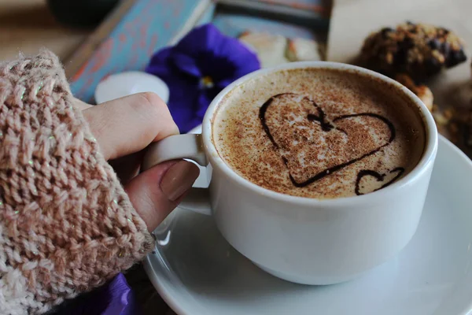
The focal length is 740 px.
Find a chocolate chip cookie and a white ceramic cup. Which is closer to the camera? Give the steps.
Chocolate chip cookie: pixel (412, 50), depth ≈ 44.0 cm
White ceramic cup: pixel (306, 220), depth ≈ 26.9 cm
Compare the depths: 26.9 < 44.0
Closer to the camera: white ceramic cup
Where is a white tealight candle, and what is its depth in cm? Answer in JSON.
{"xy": [130, 86], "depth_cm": 42.0}
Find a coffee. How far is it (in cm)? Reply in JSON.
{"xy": [318, 133], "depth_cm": 30.4}
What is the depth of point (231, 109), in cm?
32.1
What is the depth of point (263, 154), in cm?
29.8
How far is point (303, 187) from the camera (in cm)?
28.3
